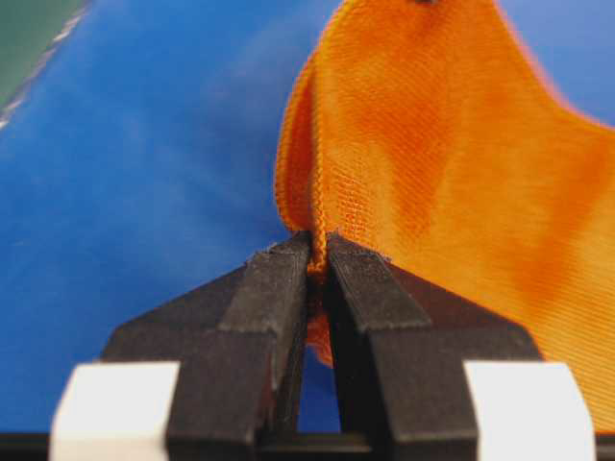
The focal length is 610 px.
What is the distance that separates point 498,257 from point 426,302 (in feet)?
0.490

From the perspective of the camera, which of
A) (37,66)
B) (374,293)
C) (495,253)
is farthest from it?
(37,66)

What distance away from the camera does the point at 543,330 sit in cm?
21.7

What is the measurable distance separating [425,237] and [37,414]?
0.160 meters

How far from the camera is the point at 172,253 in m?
0.256

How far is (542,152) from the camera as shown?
0.244 m

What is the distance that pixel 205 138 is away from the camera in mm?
280

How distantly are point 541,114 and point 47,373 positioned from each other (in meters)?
0.220

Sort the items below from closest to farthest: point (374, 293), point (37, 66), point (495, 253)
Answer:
point (374, 293) < point (495, 253) < point (37, 66)

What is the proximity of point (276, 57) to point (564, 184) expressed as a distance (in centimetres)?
14.6

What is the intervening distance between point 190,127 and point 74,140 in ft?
0.178

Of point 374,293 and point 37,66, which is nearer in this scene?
point 374,293

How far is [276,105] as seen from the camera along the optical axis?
0.941 ft

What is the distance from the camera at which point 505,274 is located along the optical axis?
9.02 inches

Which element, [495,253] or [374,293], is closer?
[374,293]

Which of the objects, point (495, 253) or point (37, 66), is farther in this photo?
point (37, 66)

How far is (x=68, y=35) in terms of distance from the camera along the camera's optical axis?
313 millimetres

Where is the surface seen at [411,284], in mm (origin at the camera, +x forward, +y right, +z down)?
(103, 19, 10)

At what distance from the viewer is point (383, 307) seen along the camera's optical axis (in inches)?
3.60

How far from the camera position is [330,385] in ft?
0.753

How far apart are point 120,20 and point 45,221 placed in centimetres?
11.7

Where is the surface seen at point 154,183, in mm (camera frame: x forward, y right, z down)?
(271, -64, -19)

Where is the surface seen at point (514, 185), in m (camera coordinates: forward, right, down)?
(0.241, 0.085, -0.016)
